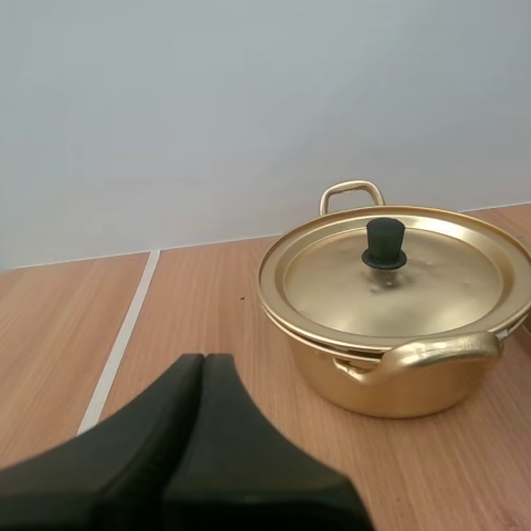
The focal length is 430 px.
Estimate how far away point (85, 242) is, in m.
0.506
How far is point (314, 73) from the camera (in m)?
0.406
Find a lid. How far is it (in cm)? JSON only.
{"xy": [373, 279], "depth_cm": 25.9}
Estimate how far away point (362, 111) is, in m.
0.423
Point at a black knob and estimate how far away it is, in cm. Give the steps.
Pixel: (383, 253)
Endpoints: (384, 218), (384, 269)
Size in pixels = 269 - 218 = 51 px
Physical size ≈ 3.1 cm
Depth = focal length * physical size / size in pixels = 430 * 3.1 / 51 = 26.1 cm
